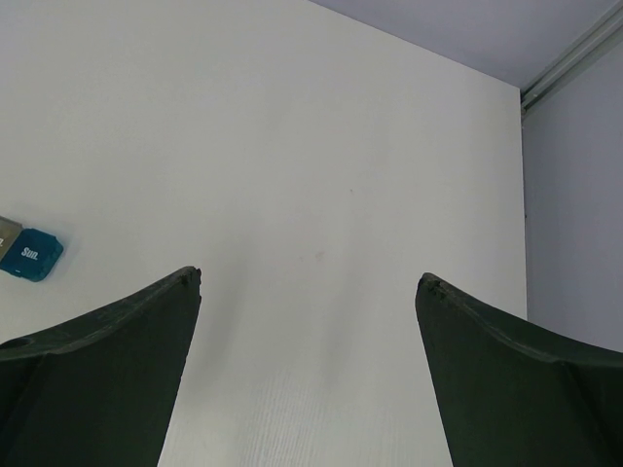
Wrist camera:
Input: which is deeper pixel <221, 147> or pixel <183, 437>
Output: pixel <221, 147>
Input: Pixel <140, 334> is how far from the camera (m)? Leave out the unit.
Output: 0.101
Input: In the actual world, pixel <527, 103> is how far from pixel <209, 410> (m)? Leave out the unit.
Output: 0.634
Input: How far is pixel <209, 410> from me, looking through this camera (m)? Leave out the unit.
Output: 0.325
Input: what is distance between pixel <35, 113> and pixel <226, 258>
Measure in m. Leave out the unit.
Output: 0.238
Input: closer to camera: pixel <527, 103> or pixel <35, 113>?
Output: pixel <35, 113>
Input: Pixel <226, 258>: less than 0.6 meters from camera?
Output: Yes
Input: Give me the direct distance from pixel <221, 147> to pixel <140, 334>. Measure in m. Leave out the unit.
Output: 0.343
